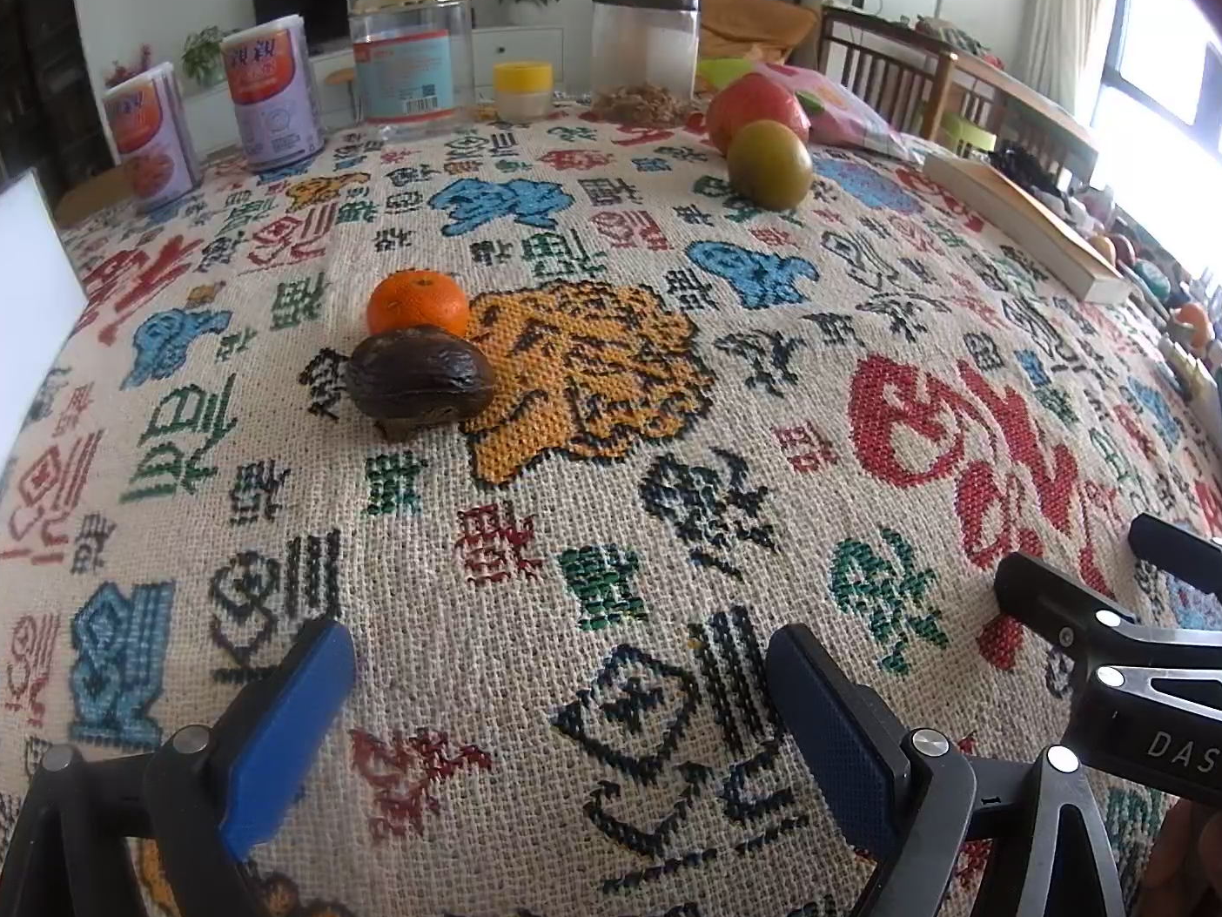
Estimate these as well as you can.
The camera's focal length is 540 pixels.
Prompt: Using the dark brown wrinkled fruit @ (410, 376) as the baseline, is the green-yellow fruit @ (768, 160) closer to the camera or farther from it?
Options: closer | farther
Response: farther

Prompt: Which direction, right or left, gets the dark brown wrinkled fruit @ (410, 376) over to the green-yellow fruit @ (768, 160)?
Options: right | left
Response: right

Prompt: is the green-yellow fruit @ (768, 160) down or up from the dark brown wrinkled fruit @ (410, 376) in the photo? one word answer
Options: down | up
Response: up

